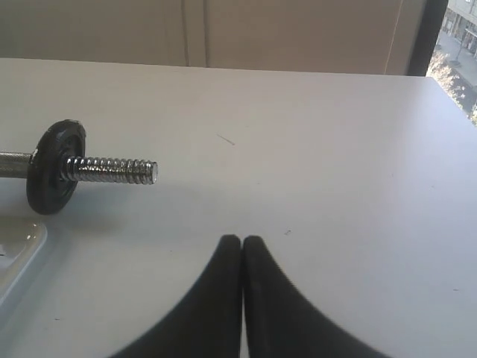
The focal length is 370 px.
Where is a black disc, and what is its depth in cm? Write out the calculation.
Position in the image: (48, 192)
Opposite edges: (42, 214), (66, 120)
Apparent size = √((66 - 42)² + (214 - 120)²) = 97 px
Actual size ≈ 8.3 cm
Distance from the camera = focal length · actual size / apparent size = 370 · 8.3 / 97 = 31.7 cm
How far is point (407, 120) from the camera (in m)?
0.505
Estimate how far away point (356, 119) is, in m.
0.504
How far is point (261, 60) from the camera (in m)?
0.897
